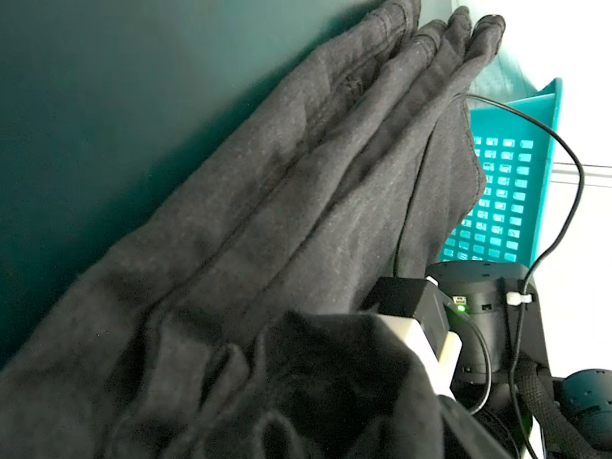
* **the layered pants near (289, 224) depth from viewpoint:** 113 millimetres
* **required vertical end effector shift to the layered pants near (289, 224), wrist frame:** 32 millimetres up
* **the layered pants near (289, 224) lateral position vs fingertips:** 3 millimetres left
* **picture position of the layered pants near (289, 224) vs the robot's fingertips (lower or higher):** higher
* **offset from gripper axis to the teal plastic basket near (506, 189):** 191 millimetres right, 59 millimetres down
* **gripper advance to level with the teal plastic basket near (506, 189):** 256 millimetres
